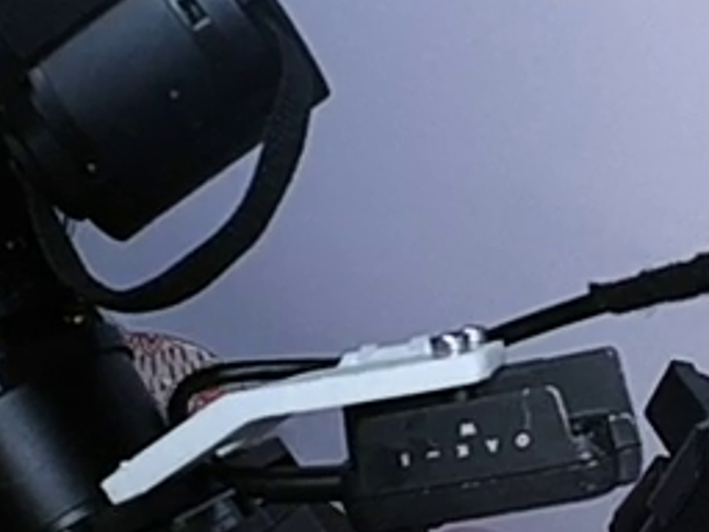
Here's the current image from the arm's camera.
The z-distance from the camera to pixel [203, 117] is 18.2 cm.
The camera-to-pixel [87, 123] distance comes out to 17.5 cm.
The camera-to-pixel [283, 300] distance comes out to 76.1 cm.
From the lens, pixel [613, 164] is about 61.1 cm away.
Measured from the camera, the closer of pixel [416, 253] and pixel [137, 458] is pixel [137, 458].
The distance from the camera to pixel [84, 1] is 17.0 cm.
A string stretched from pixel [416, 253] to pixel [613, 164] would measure 16.3 cm.
